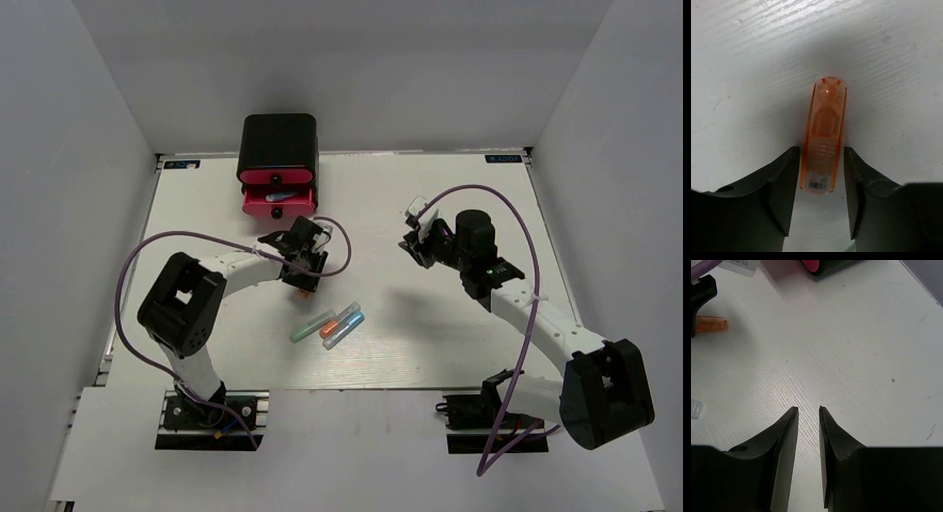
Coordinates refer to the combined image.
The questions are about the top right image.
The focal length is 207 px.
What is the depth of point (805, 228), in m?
0.18
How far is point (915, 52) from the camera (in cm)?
12.4
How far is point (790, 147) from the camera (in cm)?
14.0
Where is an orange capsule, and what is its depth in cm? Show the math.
Position in the image: (823, 136)
Edges: (815, 193), (832, 76)
Span in pixels = √((832 - 815)² + (193 - 76)²) = 118 px
Actual span ≈ 8.1 cm
Depth = focal length × actual span / span in pixels = 207 × 8.1 / 118 = 14.2 cm
